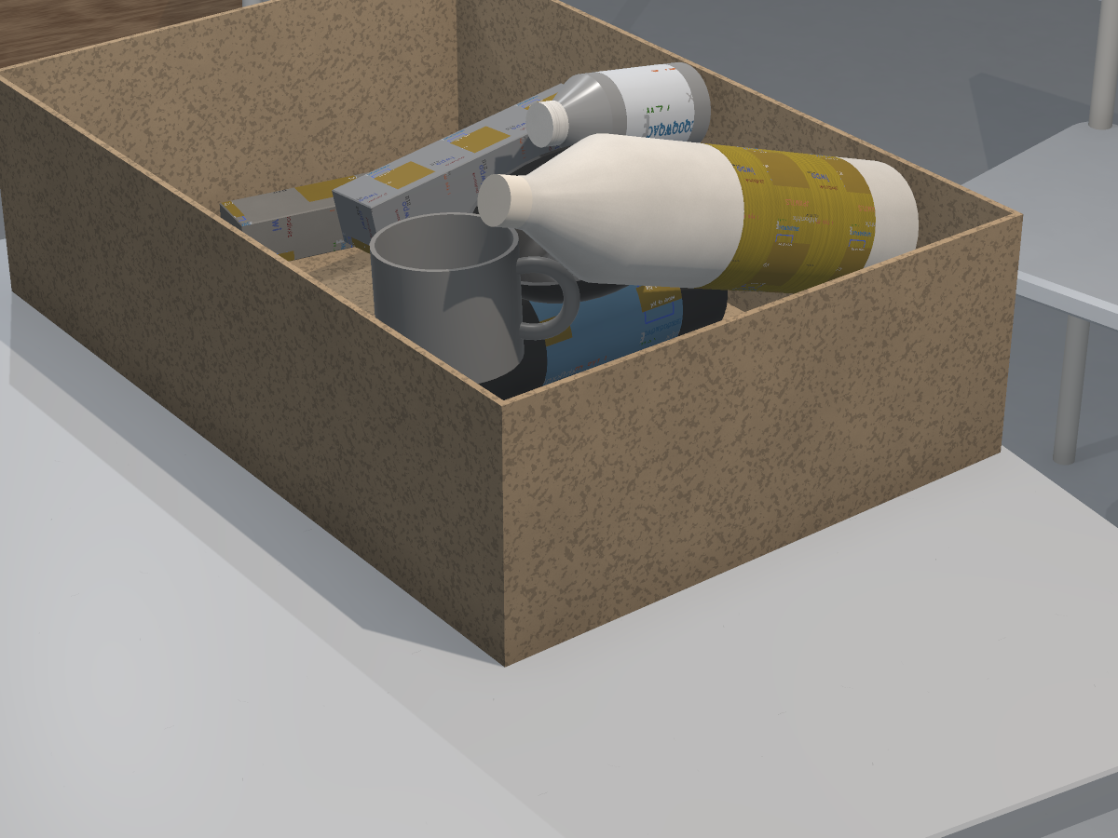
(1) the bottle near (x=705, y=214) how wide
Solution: 0.09 m
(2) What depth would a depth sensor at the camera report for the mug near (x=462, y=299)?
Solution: 1.55 m
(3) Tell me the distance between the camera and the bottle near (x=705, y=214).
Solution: 1.55 m
